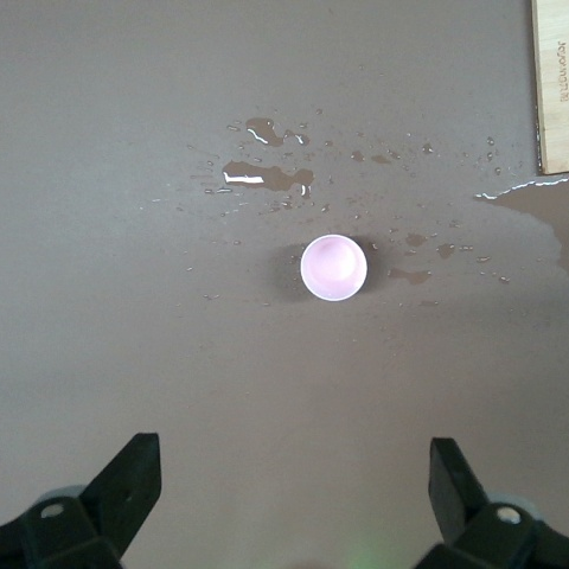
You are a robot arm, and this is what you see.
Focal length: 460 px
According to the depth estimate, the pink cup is 22.9 inches from the camera.
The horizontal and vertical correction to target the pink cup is 0.8 inches to the right and 2.1 inches up.
